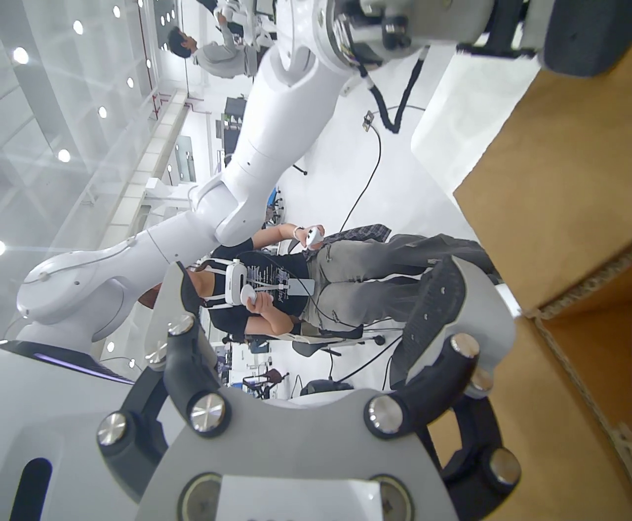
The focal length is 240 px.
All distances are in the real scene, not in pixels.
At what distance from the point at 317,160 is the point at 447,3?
8.744 feet

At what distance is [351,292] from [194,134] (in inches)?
229.48

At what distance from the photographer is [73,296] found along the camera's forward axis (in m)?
0.31

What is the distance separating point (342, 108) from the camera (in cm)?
211.9

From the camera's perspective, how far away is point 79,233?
3.64m

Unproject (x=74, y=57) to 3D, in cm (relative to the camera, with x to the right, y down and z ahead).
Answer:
(-378.5, -313.1, 331.4)

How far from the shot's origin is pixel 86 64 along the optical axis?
3542 millimetres

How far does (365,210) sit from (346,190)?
34.7 cm

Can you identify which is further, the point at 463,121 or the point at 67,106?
the point at 67,106

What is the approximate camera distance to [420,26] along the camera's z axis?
113 mm

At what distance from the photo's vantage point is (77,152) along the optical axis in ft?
12.44

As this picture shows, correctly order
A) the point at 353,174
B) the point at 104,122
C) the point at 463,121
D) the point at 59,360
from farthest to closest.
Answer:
the point at 104,122 → the point at 353,174 → the point at 463,121 → the point at 59,360

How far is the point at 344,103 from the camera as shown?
2067 millimetres

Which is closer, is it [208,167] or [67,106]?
[67,106]

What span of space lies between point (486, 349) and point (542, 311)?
99 mm

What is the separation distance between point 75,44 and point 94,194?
2428 millimetres

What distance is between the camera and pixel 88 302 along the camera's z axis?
0.33 metres

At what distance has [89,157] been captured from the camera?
401.4 cm

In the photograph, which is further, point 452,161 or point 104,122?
point 104,122

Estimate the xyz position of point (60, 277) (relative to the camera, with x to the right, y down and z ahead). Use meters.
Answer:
(-0.353, 0.037, 0.312)

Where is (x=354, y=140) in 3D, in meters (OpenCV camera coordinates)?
(0.358, -0.886, 1.866)

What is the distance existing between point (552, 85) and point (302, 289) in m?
0.92

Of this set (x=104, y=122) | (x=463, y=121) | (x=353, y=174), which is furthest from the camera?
(x=104, y=122)
